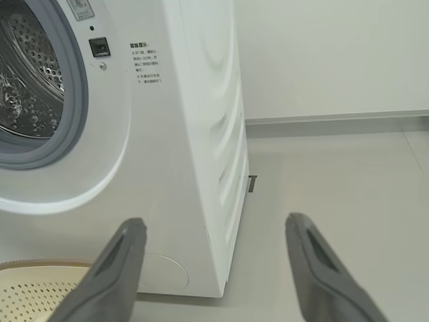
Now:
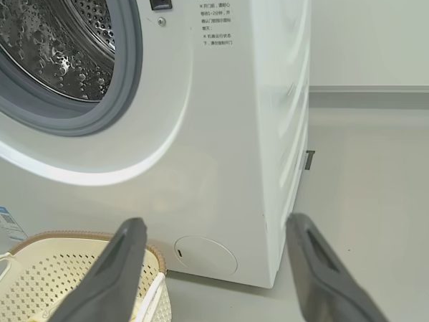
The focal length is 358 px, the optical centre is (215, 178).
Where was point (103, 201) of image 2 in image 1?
[58, 229]
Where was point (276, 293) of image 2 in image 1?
[226, 303]
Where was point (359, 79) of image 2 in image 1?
[290, 110]
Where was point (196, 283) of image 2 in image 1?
[147, 301]
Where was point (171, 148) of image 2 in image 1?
[118, 173]
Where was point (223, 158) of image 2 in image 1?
[164, 178]
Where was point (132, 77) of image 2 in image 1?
[79, 114]
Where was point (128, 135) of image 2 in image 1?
[79, 165]
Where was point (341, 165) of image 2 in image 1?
[280, 186]
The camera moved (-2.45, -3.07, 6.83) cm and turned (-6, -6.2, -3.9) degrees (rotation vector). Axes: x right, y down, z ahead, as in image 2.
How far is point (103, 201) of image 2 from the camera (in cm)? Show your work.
In image 1: (58, 229)
Lens distortion: small
Corrected for the turn = (58, 229) rotated by (6, 6.2, 3.9) degrees = (102, 181)
Disparity in y = 181 - 201 = -20 px
Pixels from centre = 181 - 178 = 3 px
Depth = (focal length * move down - pixels from centre * move ahead) / disparity = (358 * (-3.07) - 3 * 6.83) / (-20) = (-1099.06 - 20.49) / (-20) = -1119.55 / (-20) = 56.0 cm
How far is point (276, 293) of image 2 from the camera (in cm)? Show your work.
In image 1: (226, 303)
Lens distortion: small
Corrected for the turn = (226, 303) rotated by (6, 6.2, 3.9) degrees = (257, 265)
Disparity in y = 265 - 293 = -28 px
Pixels from centre = 265 - 178 = 87 px
Depth = (focal length * move down - pixels from centre * move ahead) / disparity = (358 * (-3.07) - 87 * 6.83) / (-28) = (-1099.06 - 594.21) / (-28) = -1693.27 / (-28) = 60.5 cm
